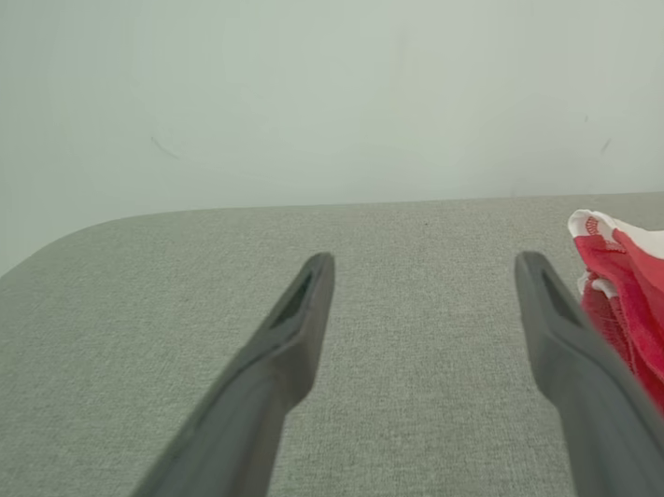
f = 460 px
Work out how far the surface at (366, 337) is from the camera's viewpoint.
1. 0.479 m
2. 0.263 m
2. 0.263 m
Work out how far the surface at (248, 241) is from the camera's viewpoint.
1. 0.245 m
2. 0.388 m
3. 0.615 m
2. 0.388 m
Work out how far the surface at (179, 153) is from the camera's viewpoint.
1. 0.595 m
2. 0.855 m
1. 0.595 m
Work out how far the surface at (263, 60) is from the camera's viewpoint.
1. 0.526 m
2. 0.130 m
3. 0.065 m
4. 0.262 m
1. 0.526 m
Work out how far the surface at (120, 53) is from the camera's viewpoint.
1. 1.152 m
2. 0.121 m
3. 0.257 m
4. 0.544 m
4. 0.544 m
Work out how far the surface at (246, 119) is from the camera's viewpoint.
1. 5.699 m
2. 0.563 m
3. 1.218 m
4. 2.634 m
2. 0.563 m
